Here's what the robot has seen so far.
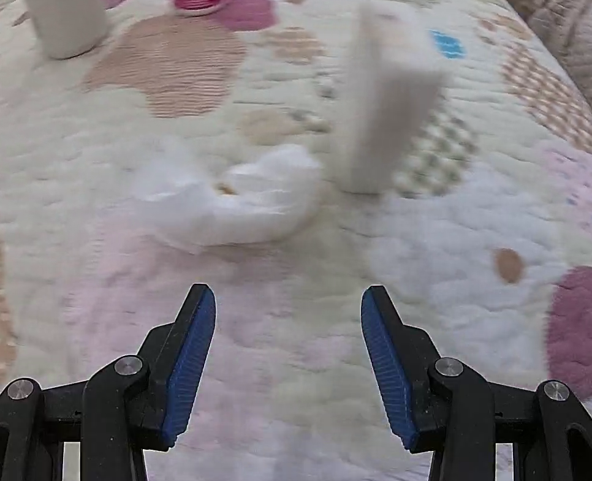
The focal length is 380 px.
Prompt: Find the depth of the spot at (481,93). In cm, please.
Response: 25.6 cm

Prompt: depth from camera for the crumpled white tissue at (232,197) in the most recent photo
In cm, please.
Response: 15.9 cm

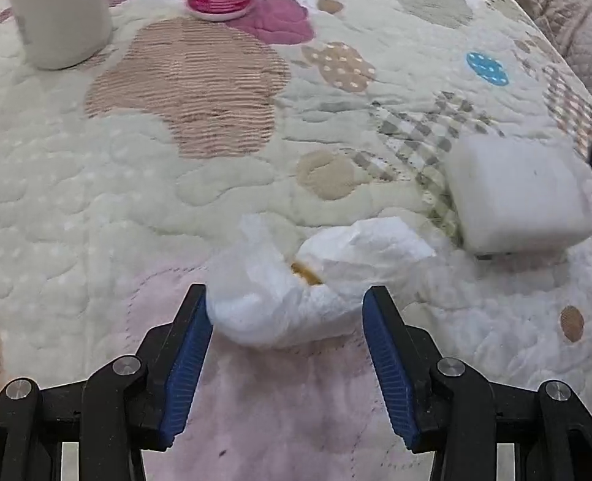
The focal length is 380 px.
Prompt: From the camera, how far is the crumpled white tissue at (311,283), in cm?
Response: 12.7 cm

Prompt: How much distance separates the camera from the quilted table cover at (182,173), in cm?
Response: 16.8 cm

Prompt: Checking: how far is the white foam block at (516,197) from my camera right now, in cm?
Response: 15.5 cm

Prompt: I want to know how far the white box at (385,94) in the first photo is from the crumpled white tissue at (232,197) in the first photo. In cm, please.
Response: 7.7 cm

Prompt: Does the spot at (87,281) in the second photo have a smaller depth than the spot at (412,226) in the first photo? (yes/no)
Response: yes

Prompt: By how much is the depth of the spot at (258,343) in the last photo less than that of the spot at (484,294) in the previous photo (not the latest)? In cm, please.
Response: 6.4 cm

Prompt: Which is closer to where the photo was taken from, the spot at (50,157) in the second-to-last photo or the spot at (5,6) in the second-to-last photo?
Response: the spot at (50,157) in the second-to-last photo

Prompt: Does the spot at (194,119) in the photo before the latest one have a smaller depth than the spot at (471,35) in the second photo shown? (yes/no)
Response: yes

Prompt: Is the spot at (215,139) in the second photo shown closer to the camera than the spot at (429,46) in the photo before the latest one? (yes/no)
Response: no

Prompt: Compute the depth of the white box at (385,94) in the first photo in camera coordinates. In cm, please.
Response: 13.6 cm

